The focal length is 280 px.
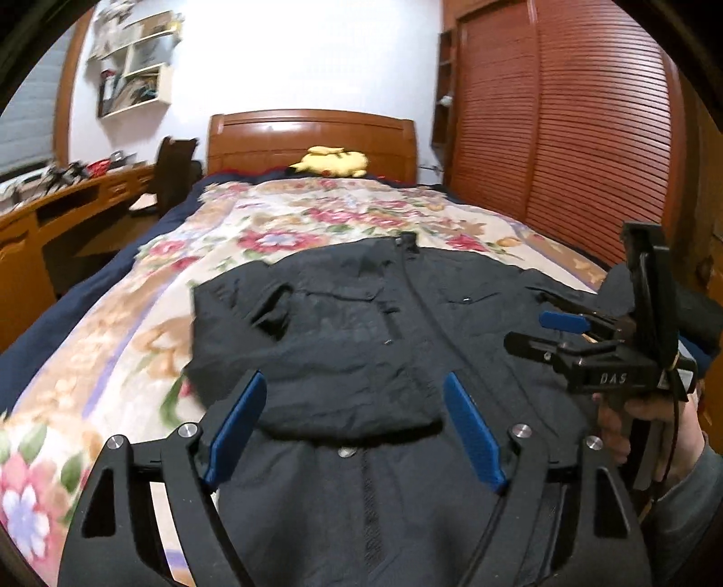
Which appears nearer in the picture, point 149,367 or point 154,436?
point 154,436

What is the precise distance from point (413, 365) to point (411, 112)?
1.99m

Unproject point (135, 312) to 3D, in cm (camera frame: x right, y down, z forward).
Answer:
(-33.7, 1.2, 33.8)

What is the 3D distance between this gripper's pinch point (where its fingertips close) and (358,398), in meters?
0.10

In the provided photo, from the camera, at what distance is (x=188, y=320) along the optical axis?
336 millimetres

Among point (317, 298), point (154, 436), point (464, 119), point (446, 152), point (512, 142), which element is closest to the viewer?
point (154, 436)

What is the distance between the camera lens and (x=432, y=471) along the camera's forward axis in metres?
0.18

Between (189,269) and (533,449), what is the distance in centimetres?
56.2

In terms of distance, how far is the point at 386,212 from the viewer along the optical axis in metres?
0.96

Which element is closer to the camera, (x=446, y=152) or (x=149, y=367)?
(x=149, y=367)

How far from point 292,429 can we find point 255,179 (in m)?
1.46

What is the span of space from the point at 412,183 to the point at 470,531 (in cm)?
190.3

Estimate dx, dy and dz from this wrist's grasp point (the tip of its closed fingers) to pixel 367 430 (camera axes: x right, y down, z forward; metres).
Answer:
(0.011, 0.061, 0.070)

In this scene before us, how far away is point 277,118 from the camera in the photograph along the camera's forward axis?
143.4cm

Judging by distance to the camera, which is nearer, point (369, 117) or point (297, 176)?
point (297, 176)

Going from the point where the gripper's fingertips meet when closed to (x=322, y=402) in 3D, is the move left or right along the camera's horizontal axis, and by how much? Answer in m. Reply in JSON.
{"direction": "left", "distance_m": 0.025}

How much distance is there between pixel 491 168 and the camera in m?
1.16

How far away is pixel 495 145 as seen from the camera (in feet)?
3.58

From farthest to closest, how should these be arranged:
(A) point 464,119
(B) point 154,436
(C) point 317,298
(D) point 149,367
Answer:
(A) point 464,119, (C) point 317,298, (D) point 149,367, (B) point 154,436

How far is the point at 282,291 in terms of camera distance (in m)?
0.36

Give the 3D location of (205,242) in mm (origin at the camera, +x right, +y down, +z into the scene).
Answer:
(-369, -155, 620)

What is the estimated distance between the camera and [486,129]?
1.13m

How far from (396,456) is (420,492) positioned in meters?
0.04

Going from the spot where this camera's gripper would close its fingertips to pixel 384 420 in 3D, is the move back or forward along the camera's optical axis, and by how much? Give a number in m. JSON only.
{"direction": "forward", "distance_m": 0.074}

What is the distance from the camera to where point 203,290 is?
341mm

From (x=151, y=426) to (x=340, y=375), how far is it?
0.620ft

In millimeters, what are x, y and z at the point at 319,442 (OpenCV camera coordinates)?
(-28, 110, 205)
